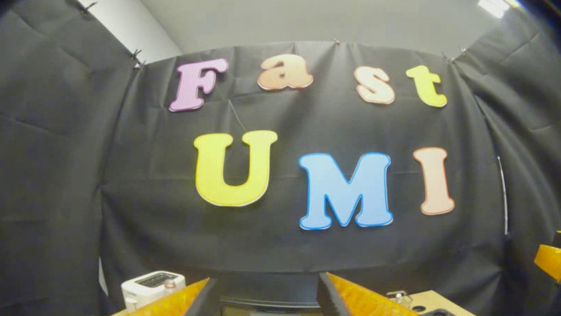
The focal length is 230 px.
Prompt: Could you estimate how far the surface at [177, 181] is from the camera?
1. 0.566 meters
2. 0.239 meters
3. 0.368 meters
4. 0.870 meters
Response: 4

Prompt: In terms of distance from the camera, by what margin does the surface at [281, 234] exceed the white toaster at [150, 287]?
1. 0.837 meters
2. 0.310 meters
3. 1.374 meters
4. 0.509 meters
Response: 2

Prompt: Report the depth value at the surface at [307, 202].
1. 1.304 meters
2. 0.821 meters
Response: 2

Prompt: How far is the surface at [257, 293] from where the picture was taken?
1. 1.544 meters
2. 0.703 meters
3. 0.320 meters
Response: 2

Prompt: Straight-line distance, the white toaster at [150, 287] to the surface at [257, 293]?
1. 0.407 meters
2. 1.017 meters
3. 0.643 meters
4. 0.258 meters
Response: 1

Prompt: Tell me the distance from the viewpoint to the surface at [117, 192].
1. 0.421 meters
2. 0.828 meters
Response: 2

